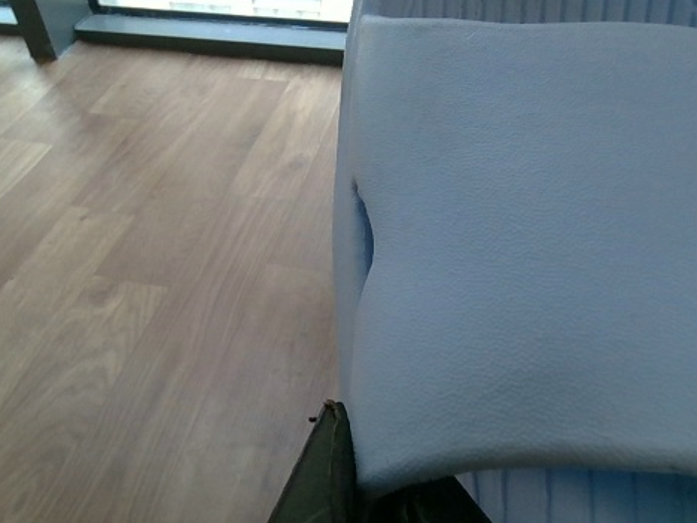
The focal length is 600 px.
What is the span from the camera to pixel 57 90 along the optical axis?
3.681ft

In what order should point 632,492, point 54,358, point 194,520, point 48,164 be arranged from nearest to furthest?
point 632,492 < point 194,520 < point 54,358 < point 48,164

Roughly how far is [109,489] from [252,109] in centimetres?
70.4

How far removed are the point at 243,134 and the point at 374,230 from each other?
37.16 inches

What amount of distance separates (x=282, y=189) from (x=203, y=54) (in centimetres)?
49.4

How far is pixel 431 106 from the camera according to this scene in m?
0.101

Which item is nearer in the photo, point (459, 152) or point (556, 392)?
point (556, 392)

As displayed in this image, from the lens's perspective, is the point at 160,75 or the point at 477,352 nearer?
the point at 477,352

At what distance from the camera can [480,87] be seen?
0.339ft

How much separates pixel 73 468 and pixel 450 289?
602mm

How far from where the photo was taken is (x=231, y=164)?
93.5 centimetres

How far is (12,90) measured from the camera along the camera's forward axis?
1.126 meters

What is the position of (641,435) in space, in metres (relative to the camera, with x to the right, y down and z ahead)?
(0.033, 0.020, 0.069)

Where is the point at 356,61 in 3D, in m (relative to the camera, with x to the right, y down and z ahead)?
(0.001, -0.037, 0.112)

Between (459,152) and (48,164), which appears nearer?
(459,152)

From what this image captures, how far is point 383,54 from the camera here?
0.110m

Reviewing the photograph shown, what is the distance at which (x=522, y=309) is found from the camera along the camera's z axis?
0.077 meters

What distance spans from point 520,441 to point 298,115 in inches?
39.62

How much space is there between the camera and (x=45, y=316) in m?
0.715

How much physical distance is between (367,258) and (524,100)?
0.037 meters

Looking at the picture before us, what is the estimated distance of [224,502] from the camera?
541 millimetres

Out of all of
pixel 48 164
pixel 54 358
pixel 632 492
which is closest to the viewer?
pixel 632 492

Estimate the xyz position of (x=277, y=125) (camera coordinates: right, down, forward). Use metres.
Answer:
(-0.121, -0.227, 1.011)
